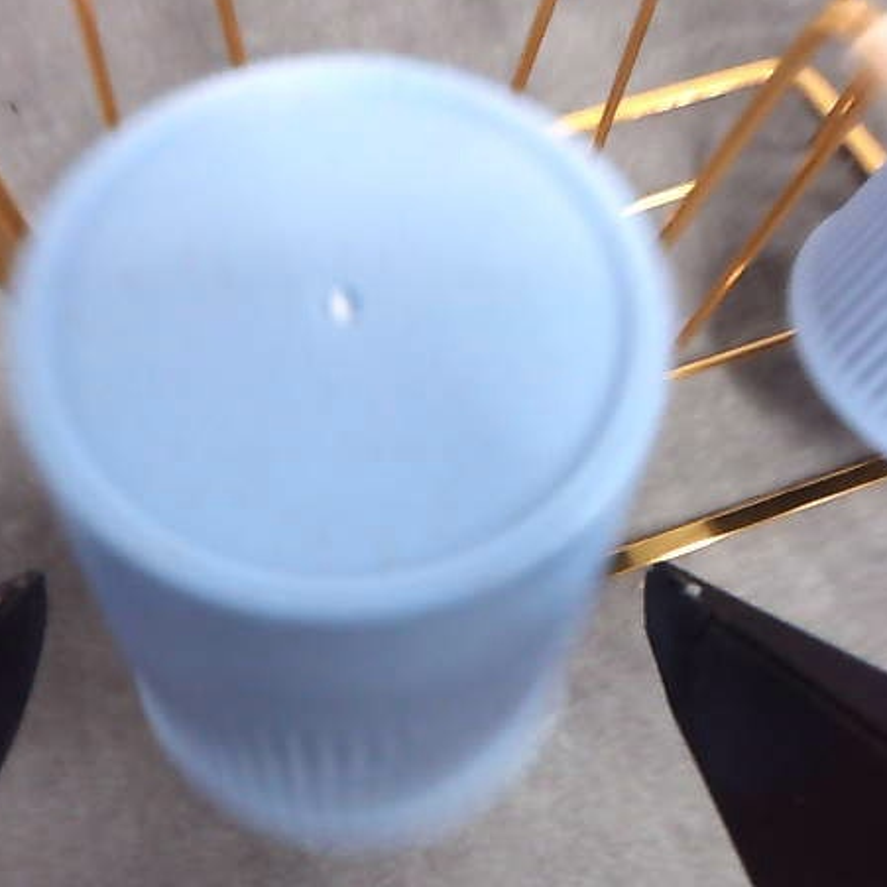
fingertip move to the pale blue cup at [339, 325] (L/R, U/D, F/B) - 0.0 in left; 2.0 in up; 1.3 in back
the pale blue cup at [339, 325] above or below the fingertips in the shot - above
